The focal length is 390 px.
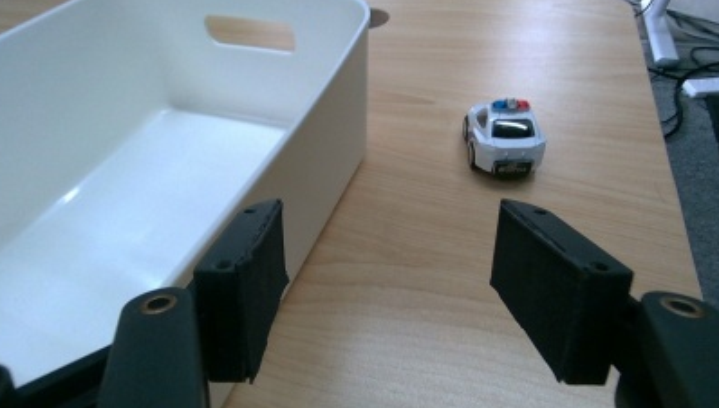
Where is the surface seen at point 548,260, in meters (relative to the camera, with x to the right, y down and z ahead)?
(0.038, 0.011, 0.078)

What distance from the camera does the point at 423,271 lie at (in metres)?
0.20

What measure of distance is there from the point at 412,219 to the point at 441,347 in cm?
7.5

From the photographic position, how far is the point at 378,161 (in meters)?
0.26

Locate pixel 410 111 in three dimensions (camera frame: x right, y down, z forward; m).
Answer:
(0.039, -0.070, 0.295)

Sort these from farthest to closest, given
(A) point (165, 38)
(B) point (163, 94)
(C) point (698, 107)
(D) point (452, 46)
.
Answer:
(C) point (698, 107) > (D) point (452, 46) > (B) point (163, 94) > (A) point (165, 38)

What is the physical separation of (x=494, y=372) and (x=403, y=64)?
25.8cm

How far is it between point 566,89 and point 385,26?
18.3cm

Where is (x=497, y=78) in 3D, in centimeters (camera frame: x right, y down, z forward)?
(11.0, -10.0, 31.4)

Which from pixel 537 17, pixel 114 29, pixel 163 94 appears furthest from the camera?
pixel 537 17

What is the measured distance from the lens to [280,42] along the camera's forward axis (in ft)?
1.26

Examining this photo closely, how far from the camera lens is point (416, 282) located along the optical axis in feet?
0.66

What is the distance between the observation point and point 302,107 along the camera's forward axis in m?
0.28

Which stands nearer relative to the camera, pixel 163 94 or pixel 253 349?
pixel 253 349

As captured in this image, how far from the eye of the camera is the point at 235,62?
0.929 ft

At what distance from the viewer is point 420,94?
0.31 m

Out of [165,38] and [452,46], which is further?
[452,46]

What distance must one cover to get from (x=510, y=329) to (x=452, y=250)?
49mm

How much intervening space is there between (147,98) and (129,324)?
0.982 ft

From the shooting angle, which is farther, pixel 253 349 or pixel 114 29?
pixel 114 29

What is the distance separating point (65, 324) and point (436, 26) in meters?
0.37

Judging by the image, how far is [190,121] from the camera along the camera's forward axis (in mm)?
310

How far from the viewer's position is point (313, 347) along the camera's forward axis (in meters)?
0.18
